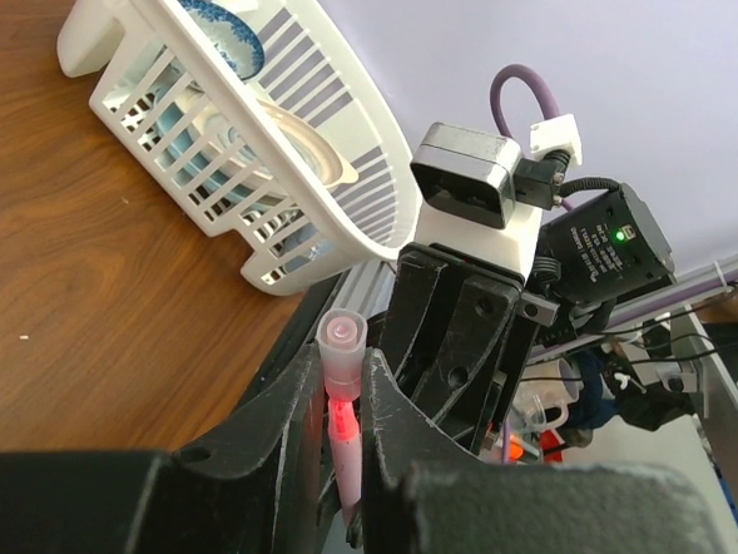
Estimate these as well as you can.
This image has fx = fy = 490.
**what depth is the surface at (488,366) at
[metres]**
0.220 metres.

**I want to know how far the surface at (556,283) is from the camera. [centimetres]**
27.4 centimetres.

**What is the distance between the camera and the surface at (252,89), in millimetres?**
667 millimetres.

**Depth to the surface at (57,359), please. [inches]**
13.6 inches.

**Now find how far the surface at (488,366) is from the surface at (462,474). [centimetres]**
19.5 centimetres.

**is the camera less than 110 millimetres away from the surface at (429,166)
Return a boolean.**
False

